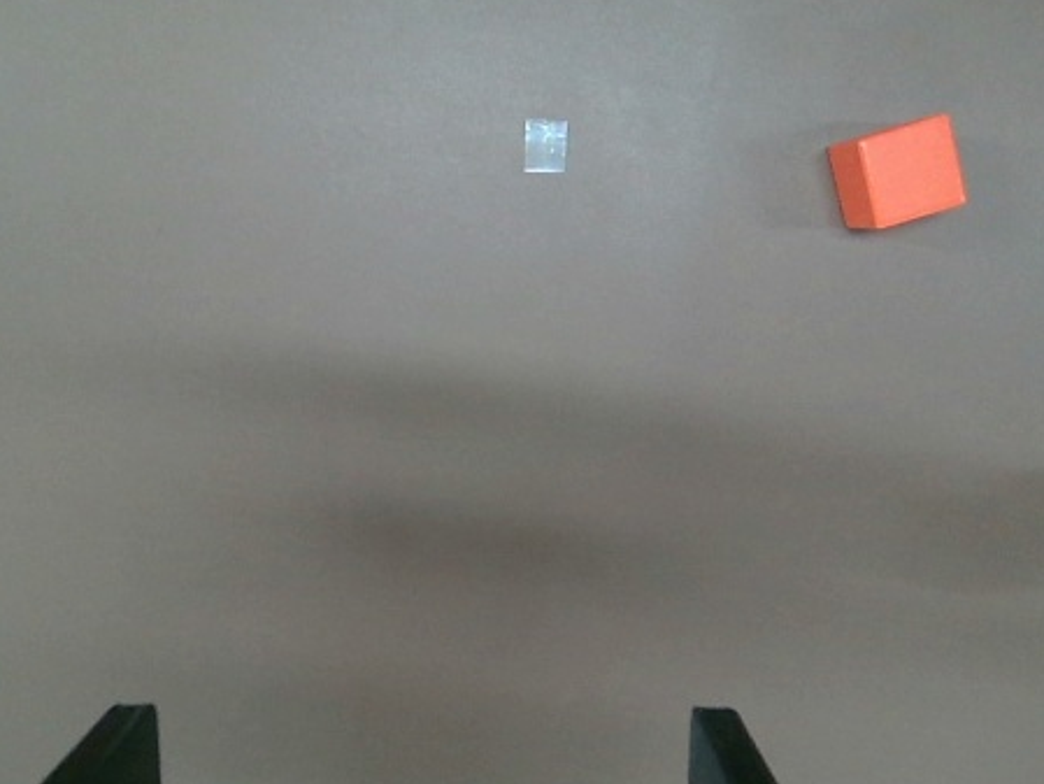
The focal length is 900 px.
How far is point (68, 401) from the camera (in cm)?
56.7
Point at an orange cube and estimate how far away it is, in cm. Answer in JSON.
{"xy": [898, 173], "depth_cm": 47.8}
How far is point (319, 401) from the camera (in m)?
0.562
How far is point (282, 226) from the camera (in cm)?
54.3
